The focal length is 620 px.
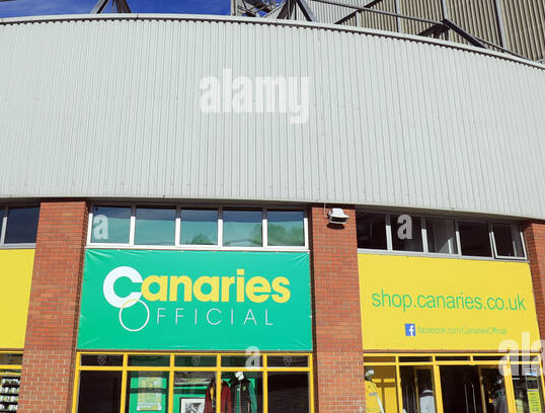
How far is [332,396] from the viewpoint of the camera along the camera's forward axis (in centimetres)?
1203

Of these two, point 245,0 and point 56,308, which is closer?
point 56,308

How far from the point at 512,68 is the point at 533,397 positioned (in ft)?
25.0

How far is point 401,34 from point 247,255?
627 cm

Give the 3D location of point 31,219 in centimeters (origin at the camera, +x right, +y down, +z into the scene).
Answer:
(-489, 22, 1249)

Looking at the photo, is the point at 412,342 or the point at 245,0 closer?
the point at 412,342

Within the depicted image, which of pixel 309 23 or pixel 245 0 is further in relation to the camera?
pixel 245 0

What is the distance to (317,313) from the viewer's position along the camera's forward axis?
12258mm

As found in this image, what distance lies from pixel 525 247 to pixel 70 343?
1006 cm

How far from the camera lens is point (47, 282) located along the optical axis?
11.8 m

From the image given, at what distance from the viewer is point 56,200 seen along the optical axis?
1227cm

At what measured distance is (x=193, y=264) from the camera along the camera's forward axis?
1223 cm

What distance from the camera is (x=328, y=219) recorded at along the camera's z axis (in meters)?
12.8

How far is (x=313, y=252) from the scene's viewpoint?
1258 cm

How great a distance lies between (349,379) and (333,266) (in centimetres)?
211

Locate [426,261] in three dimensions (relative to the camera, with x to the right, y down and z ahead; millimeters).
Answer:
(3261, 1118, 13442)

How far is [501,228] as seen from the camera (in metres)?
14.6

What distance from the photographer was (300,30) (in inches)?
535

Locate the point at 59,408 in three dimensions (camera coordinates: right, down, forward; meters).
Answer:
(-3.81, 3.55, 11.33)

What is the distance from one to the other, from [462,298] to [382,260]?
2.04 m

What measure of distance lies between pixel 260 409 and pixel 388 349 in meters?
2.79
